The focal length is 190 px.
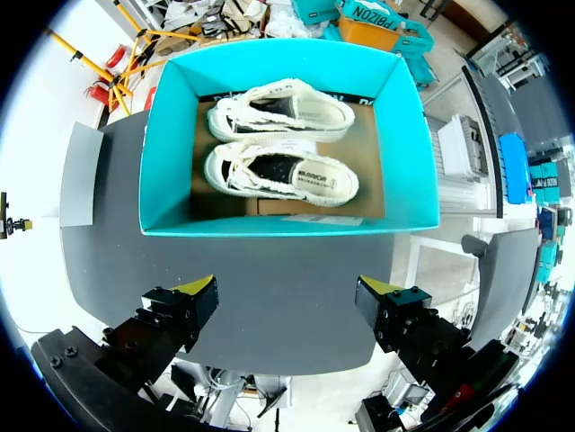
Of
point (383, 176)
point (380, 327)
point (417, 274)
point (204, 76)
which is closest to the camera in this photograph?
point (380, 327)

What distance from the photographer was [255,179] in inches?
9.97

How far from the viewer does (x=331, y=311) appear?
13.97 inches

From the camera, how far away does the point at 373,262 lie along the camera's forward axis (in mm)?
355

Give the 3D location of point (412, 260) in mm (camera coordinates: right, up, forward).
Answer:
(872, -328, 1105)

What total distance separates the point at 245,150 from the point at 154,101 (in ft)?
0.56

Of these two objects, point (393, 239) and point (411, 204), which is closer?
point (411, 204)

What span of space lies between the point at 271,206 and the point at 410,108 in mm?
297

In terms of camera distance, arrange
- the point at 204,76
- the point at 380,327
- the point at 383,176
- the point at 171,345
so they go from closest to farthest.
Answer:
1. the point at 171,345
2. the point at 380,327
3. the point at 204,76
4. the point at 383,176

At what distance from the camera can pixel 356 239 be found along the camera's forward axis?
0.35 metres

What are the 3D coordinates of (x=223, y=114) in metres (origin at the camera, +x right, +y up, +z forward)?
(-0.113, 0.170, 0.282)

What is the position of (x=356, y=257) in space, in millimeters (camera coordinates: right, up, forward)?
(133, -87, 354)

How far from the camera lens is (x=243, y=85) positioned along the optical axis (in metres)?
0.29

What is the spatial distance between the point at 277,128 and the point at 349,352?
20.08 inches

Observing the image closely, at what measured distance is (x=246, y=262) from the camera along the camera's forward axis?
0.35 metres

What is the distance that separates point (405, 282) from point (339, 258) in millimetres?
1143

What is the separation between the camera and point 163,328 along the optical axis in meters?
0.05

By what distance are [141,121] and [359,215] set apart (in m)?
0.58

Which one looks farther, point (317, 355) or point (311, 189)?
point (317, 355)

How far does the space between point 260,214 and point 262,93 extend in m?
0.21

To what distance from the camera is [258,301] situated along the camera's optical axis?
35.2 cm

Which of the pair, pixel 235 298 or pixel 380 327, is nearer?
pixel 380 327

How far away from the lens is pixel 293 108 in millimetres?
256
